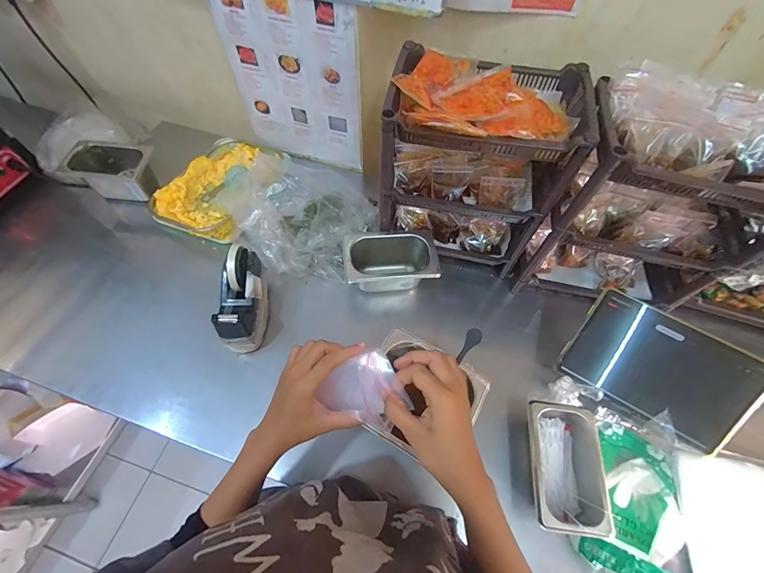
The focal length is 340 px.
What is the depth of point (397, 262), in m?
0.636
